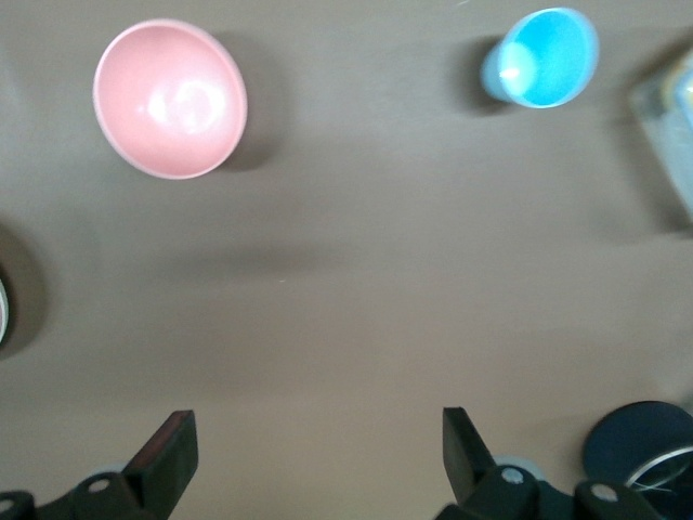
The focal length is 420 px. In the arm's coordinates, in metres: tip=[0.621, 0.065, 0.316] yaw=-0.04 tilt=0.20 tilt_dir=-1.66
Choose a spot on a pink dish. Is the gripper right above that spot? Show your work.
Pink dish: at (169, 89)
Going straight down, the gripper lands at: (338, 225)
Gap right in the picture ≈ -0.165 m
Gap up in the picture ≈ 0.147 m
Picture right, in the arm's axes = (cos(yaw), sin(yaw)) = (cos(-0.04), sin(-0.04)) = (0.999, -0.040)
Picture up, in the arm's axes = (-sin(yaw), cos(yaw)) = (0.040, 0.999)
Move = gap right × picture right + gap up × picture up = -0.165 × (0.999, -0.040) + 0.147 × (0.040, 0.999) = (-0.159, 0.153) m
New position = tip + move = (0.621, 0.065) + (-0.159, 0.153) = (0.462, 0.218) m
Distance to move = √((-0.159)² + 0.153²) = 0.221 m
Lined up (within 0.02 m)? 0.221 ≥ 0.02, so no
